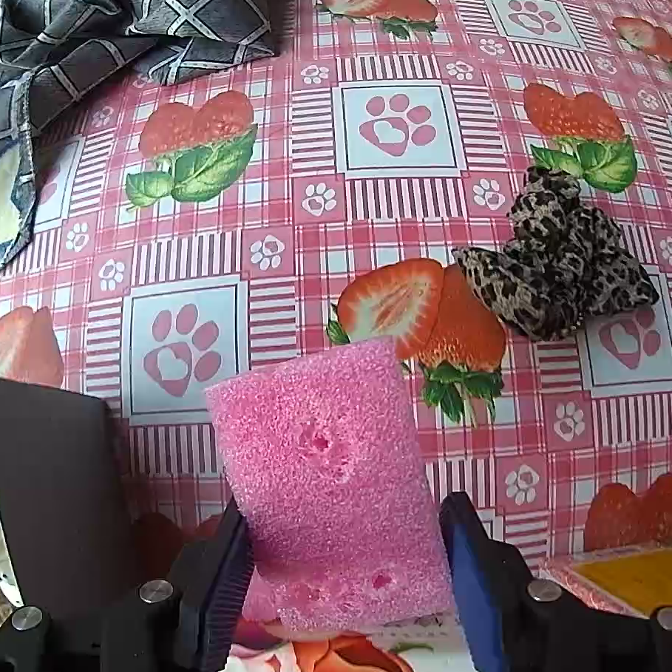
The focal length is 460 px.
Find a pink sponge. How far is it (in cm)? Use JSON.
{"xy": [316, 438], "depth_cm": 11.2}
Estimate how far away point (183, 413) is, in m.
0.225
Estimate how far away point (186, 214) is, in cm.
23.5
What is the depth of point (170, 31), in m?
0.211
